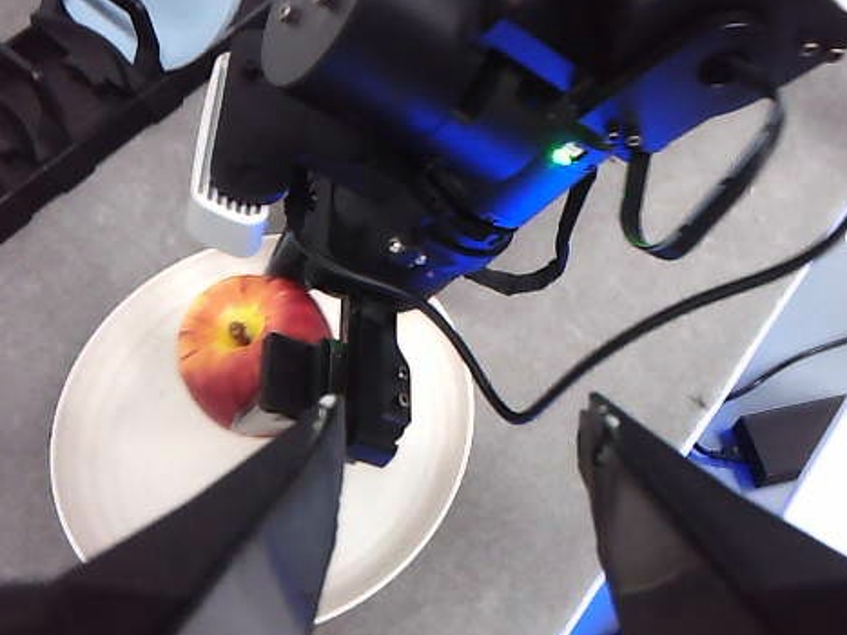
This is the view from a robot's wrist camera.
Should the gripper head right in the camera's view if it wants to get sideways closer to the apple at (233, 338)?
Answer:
no
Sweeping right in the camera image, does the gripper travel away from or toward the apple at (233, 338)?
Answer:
away from
